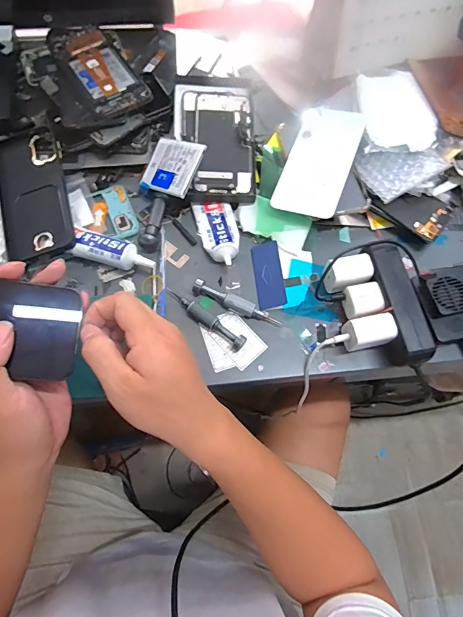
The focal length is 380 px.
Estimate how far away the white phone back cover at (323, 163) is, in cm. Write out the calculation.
Edge pixels: (335, 110), (300, 214)
True span parallel to the image plane ~ 13.4 cm
Apparent span = sqrt((335 - 300)**2 + (214 - 110)**2) = 110 px
Depth = focal length * true span / apparent span = 380 * 13.4 / 110 = 46.3 cm
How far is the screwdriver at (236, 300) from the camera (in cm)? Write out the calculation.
Edge pixels: (193, 285), (282, 325)
True span parallel to the image plane ~ 10.9 cm
Apparent span = sqrt((282 - 193)**2 + (325 - 285)**2) = 98 px
Depth = focal length * true span / apparent span = 380 * 10.9 / 98 = 42.3 cm
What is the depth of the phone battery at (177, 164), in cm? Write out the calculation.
Edge pixels: (184, 141), (162, 193)
True span parallel to the image plane ~ 6.7 cm
Apparent span = sqrt((184 - 162)**2 + (193 - 141)**2) = 56 px
Depth = focal length * true span / apparent span = 380 * 6.7 / 56 = 45.5 cm
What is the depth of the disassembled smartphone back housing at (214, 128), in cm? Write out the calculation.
Edge pixels: (212, 77), (215, 202)
True span parallel to the image plane ~ 15.7 cm
Apparent span = sqrt((215 - 212)**2 + (202 - 77)**2) = 125 px
Depth = focal length * true span / apparent span = 380 * 15.7 / 125 = 47.7 cm
